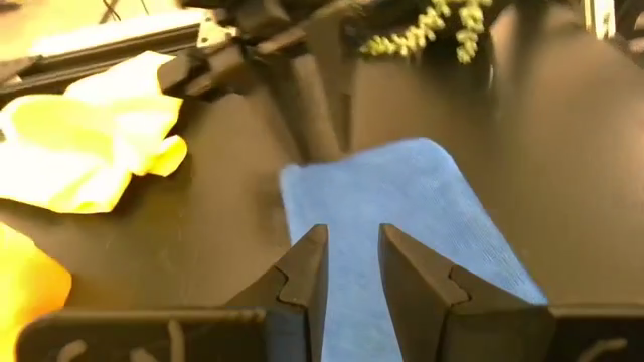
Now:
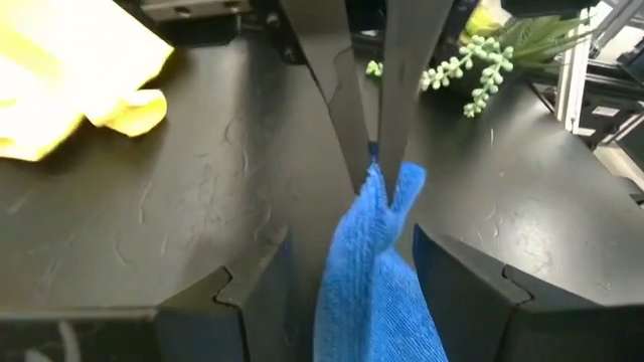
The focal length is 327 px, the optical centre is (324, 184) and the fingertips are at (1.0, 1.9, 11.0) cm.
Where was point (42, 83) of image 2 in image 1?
[101, 157]
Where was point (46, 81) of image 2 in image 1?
[103, 155]
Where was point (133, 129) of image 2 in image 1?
[166, 170]
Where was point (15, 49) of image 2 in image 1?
[79, 140]
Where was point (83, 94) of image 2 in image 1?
[126, 156]
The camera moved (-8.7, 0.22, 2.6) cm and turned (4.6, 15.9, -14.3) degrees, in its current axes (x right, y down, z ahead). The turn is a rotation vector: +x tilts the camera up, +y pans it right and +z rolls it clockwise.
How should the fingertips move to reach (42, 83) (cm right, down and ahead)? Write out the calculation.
Same point in image 1: (101, 157)
Lens distortion: small
With the camera's turn undone = (101, 157) rotated by (-4.6, -15.9, 14.3) degrees = (-47, 97)
Shift in x = -47 - 42 = -89 px
Pixels from centre = -47 - 324 = -371 px
Depth = (focal length · move right - pixels from centre · move ahead) / shift = (327 · (-8.7) - (-371) · 2.6) / (-89) = (-2844.9 - (-964.6)) / (-89) = -1880.3 / (-89) = 21.1 cm
Right of the camera ≈ -18.5 cm
Down from the camera ≈ -6.6 cm
Offset = (right, down, depth) - fingertips = (-18.5, -6.6, 21.1) - (1.0, 1.9, 11.0) = (-19.5, -8.5, 10.1) cm
Between the fingers? no
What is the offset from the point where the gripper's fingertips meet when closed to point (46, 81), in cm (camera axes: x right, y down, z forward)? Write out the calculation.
Same point in image 1: (103, 155)
Lens distortion: small
With the camera's turn undone = (103, 155) rotated by (-4.6, -15.9, 14.3) degrees = (-43, 96)
Shift in x = -43 - 46 = -89 px
Pixels from centre = -43 - 324 = -367 px
Depth = (focal length · move right - pixels from centre · move ahead) / shift = (327 · (-8.7) - (-367) · 2.6) / (-89) = (-2844.9 - (-954.2)) / (-89) = -1890.7 / (-89) = 21.2 cm
Right of the camera ≈ -18.3 cm
Down from the camera ≈ -6.7 cm
Offset = (right, down, depth) - fingertips = (-18.3, -6.7, 21.2) - (1.0, 1.9, 11.0) = (-19.3, -8.6, 10.2) cm
Between the fingers? no
